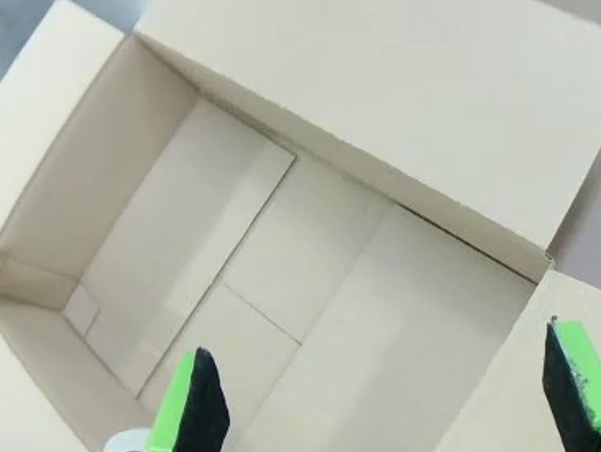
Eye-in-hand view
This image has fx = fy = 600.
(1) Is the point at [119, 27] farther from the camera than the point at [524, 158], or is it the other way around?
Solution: The point at [119, 27]
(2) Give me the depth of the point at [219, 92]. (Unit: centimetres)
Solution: 44.7 centimeters
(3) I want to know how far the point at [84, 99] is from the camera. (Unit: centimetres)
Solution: 44.2 centimeters
